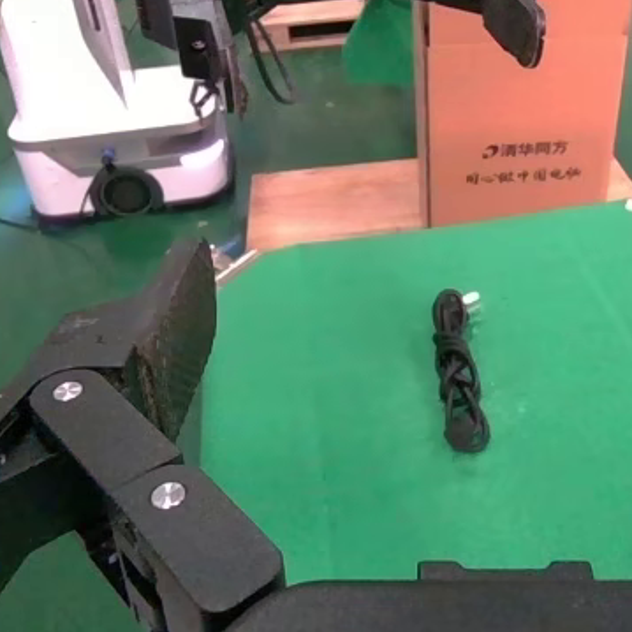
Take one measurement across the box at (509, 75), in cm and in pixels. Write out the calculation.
Physical span ≈ 39.2 cm
Opposite edges: (418, 77), (622, 74)
Apparent span = √((622 − 418)² + (77 − 74)²) = 204 px
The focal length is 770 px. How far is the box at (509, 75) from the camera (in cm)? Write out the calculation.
Distance = focal length × physical span ÷ apparent span = 770 × 39.2 ÷ 204 = 148.0 cm
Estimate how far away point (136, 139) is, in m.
2.062
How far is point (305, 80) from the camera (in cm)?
285.6
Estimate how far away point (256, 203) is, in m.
2.140
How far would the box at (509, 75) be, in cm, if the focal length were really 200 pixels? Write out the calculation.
Distance = focal length × physical span ÷ apparent span = 200 × 39.2 ÷ 204 = 38.4 cm
